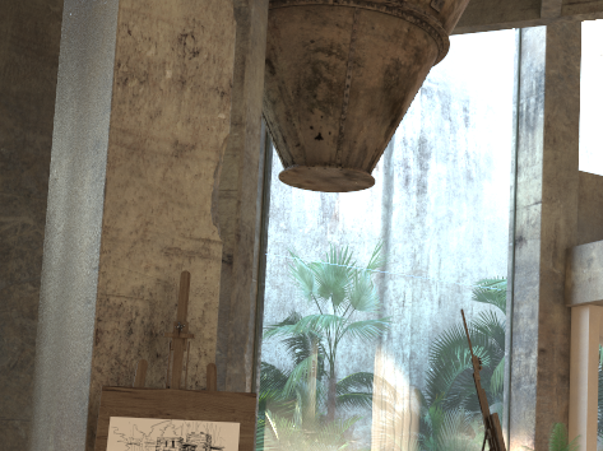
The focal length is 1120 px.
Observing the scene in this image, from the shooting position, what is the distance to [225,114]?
5.87 metres

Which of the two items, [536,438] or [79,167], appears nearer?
[79,167]

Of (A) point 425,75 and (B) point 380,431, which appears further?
(B) point 380,431

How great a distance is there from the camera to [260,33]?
7.83 m

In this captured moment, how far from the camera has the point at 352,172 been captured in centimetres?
932

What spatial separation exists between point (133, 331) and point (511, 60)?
186 ft

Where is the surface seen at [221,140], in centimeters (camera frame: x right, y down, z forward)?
(-41, -43, 583)

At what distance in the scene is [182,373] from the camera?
552 centimetres

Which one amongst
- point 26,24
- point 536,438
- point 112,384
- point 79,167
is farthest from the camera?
point 536,438

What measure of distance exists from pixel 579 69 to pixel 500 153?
46.4 metres

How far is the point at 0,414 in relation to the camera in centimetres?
885

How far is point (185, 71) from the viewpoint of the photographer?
5804 mm

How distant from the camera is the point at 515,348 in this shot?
13.4 m

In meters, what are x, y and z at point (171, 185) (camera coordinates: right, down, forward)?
(-0.64, -0.19, 5.66)

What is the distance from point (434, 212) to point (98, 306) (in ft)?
171

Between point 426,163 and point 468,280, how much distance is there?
256 inches

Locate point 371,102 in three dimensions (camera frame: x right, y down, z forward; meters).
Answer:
(0.58, -0.99, 9.25)

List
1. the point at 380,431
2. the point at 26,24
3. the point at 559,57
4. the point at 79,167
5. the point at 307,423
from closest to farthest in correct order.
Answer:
the point at 79,167 < the point at 26,24 < the point at 559,57 < the point at 307,423 < the point at 380,431

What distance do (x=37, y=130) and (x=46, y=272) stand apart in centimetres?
300

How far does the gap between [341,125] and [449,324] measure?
48.0 m

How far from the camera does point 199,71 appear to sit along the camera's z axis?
584 centimetres

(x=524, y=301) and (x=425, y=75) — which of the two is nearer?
(x=425, y=75)

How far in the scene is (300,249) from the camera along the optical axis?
54362mm
